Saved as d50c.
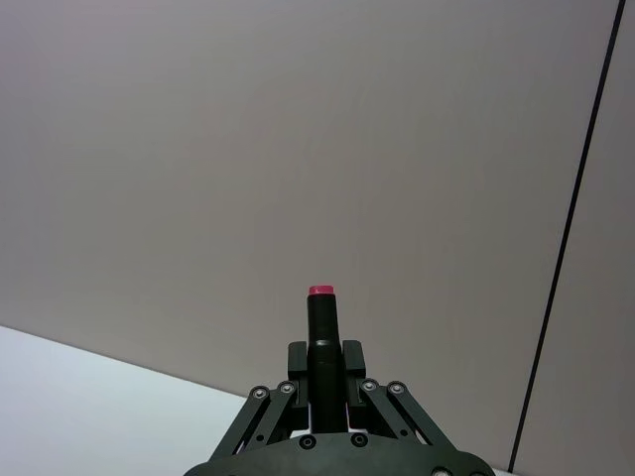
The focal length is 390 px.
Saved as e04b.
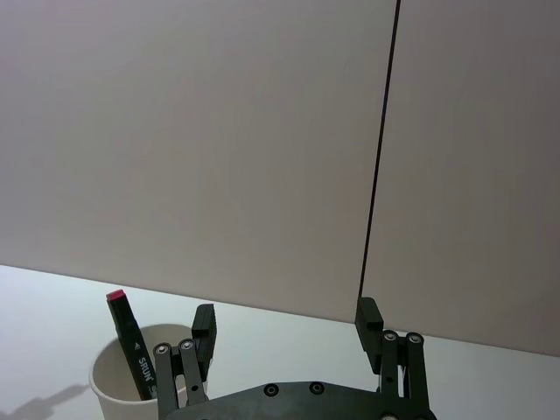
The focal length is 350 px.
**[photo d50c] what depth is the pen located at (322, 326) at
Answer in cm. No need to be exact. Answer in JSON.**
{"estimate_cm": 16}

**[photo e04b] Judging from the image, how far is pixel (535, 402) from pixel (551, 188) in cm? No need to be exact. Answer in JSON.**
{"estimate_cm": 25}

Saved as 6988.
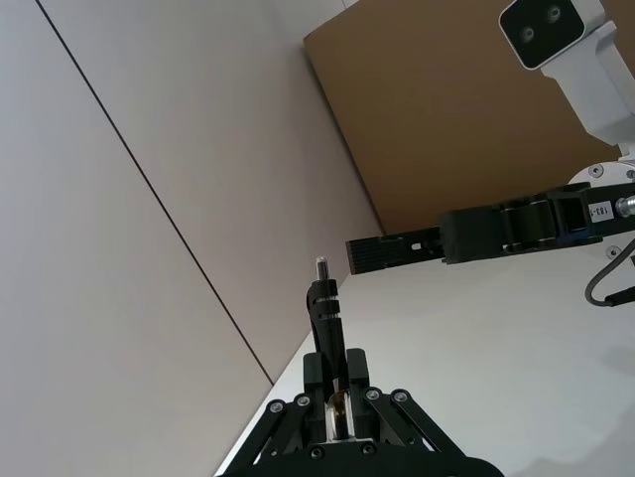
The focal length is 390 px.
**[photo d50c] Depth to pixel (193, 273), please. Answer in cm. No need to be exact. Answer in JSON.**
{"estimate_cm": 47}

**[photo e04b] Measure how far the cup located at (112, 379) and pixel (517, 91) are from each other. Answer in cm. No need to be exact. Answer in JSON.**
{"estimate_cm": 49}

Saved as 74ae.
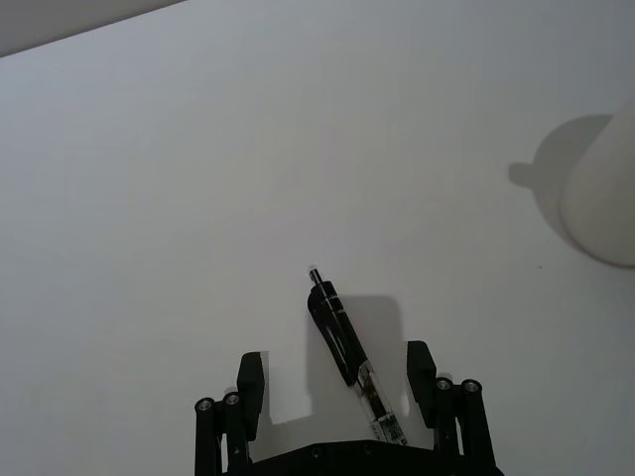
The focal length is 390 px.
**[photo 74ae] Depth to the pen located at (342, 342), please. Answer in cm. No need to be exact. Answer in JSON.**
{"estimate_cm": 17}

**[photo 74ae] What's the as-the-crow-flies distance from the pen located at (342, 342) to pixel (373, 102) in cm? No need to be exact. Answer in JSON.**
{"estimate_cm": 14}

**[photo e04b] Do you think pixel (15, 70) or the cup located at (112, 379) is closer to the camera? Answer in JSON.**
{"estimate": "cup located at (112, 379)"}

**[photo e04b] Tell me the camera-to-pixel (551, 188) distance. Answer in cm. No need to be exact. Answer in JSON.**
{"estimate_cm": 40}

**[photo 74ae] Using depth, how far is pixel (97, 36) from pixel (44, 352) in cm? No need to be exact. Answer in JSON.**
{"estimate_cm": 21}

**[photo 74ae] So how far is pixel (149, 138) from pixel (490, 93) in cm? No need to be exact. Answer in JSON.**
{"estimate_cm": 21}

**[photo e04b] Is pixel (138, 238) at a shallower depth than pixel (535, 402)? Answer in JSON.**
{"estimate": false}

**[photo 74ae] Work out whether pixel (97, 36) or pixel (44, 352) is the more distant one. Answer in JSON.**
{"estimate": "pixel (97, 36)"}

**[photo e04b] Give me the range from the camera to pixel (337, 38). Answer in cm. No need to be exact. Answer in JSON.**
{"estimate_cm": 40}

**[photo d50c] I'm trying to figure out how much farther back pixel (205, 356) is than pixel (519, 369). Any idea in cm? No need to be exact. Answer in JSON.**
{"estimate_cm": 12}

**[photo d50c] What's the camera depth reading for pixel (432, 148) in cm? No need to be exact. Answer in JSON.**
{"estimate_cm": 35}

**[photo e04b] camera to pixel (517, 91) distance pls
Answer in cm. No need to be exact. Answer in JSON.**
{"estimate_cm": 37}

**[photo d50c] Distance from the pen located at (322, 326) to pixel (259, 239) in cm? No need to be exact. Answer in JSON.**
{"estimate_cm": 29}

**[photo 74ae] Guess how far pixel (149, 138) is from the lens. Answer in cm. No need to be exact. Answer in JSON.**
{"estimate_cm": 23}

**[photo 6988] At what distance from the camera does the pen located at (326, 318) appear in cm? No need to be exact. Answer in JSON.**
{"estimate_cm": 16}

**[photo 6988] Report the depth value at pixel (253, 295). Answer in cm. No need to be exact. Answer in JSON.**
{"estimate_cm": 63}

